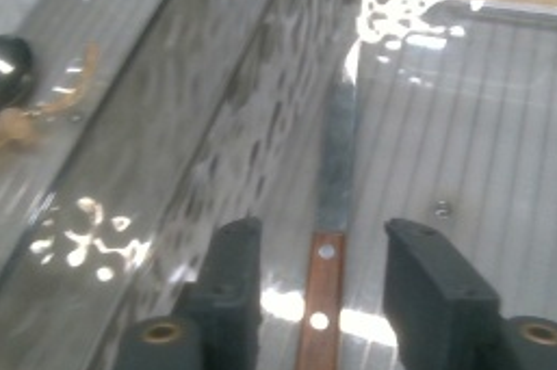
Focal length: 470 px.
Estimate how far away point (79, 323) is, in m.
0.161
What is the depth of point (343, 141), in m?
0.219
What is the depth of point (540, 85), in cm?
21.8
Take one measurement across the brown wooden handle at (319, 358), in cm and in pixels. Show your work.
Physical span ~ 1.5 cm
Edge pixels: (298, 357), (337, 360)
Span in the image = sqrt((337 - 298)**2 + (360 - 357)**2) = 39 px
